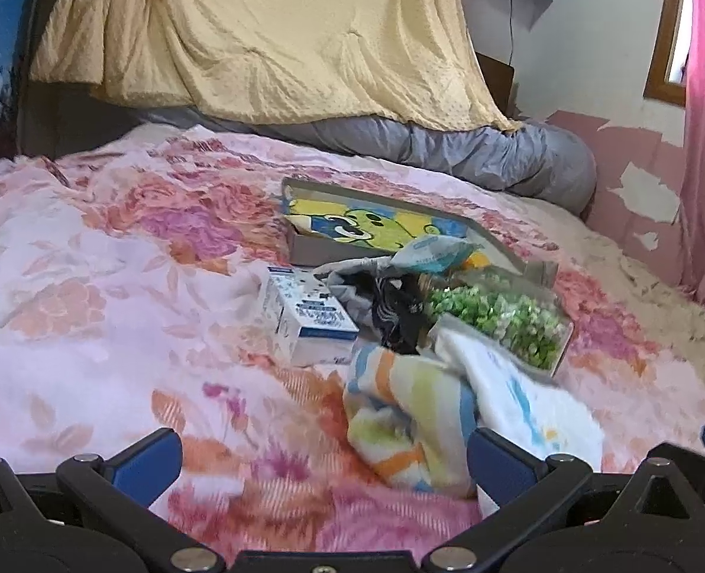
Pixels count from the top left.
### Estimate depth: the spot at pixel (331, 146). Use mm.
1293 millimeters

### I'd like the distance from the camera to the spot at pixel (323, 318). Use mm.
353 millimeters

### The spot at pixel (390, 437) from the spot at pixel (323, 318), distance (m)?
0.139 meters

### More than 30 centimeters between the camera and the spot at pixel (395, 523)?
no

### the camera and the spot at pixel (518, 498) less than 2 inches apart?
no

